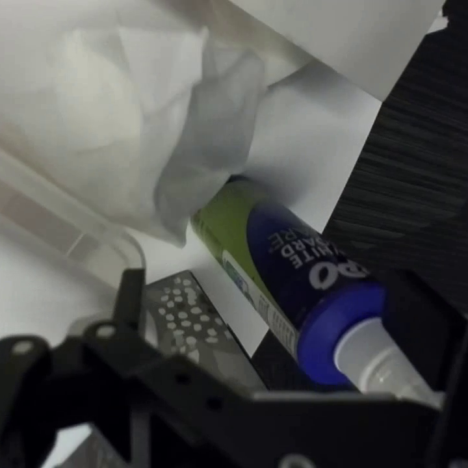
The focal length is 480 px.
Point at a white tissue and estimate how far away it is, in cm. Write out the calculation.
Position in the image: (120, 153)
Edge pixels: (55, 46), (232, 173)
Size in pixels = √((232 - 55)² + (173 - 46)²) = 218 px
Actual size ≈ 11.6 cm
Distance = focal length · actual size / size in pixels = 480 · 11.6 / 218 = 25.5 cm
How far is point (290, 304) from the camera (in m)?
0.207
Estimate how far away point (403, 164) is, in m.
1.351
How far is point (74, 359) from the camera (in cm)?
11.4
